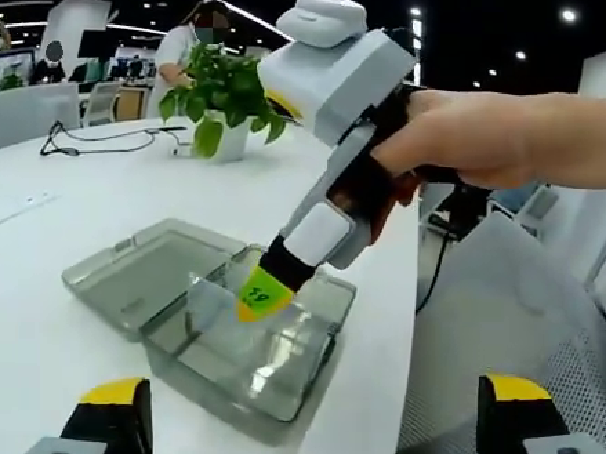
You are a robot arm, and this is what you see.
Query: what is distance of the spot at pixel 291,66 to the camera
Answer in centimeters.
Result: 13.2 centimeters
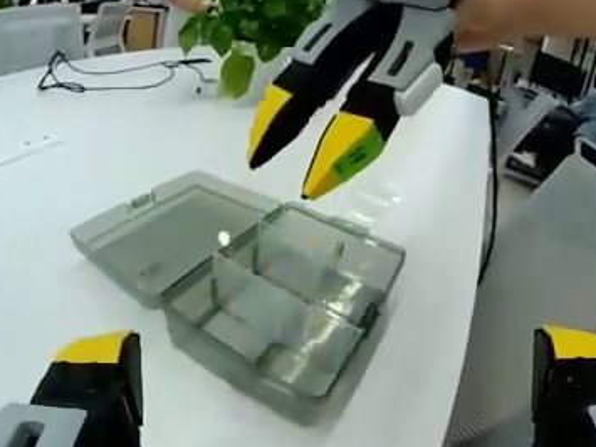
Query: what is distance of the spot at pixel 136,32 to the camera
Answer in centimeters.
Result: 384.5 centimeters
